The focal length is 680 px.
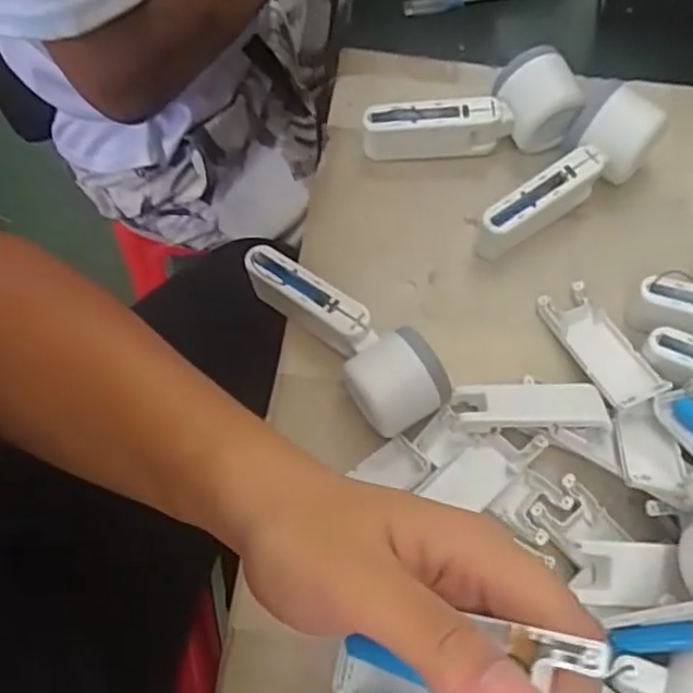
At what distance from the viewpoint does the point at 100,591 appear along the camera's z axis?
16.47 inches

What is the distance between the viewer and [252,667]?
400mm

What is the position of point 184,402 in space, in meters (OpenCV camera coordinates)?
(-0.068, 0.024, 0.284)

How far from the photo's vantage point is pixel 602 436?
17.07 inches

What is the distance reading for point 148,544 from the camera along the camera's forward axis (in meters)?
0.431

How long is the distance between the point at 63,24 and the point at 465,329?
1.090 feet

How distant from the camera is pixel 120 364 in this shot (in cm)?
30.8

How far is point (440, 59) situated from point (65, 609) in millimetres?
520

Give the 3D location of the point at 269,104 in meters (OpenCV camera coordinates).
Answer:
(-0.087, -0.271, 0.811)

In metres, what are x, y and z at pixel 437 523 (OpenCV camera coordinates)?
(0.030, 0.060, 0.221)

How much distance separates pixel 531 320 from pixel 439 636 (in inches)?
13.61

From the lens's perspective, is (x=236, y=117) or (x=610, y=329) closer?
(x=610, y=329)

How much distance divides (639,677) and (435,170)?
395mm

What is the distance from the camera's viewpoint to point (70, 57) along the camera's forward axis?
0.498 m

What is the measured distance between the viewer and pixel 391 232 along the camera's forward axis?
21.09 inches

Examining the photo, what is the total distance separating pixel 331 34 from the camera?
0.875m

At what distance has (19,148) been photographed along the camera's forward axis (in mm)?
1675

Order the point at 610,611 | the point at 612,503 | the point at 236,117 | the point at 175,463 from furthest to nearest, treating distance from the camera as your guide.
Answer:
the point at 236,117, the point at 612,503, the point at 610,611, the point at 175,463

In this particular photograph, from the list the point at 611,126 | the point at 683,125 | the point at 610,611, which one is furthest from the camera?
the point at 683,125

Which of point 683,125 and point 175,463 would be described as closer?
point 175,463

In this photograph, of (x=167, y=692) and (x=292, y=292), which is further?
(x=292, y=292)

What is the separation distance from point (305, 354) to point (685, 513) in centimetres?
26.9

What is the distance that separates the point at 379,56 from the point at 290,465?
18.09 inches
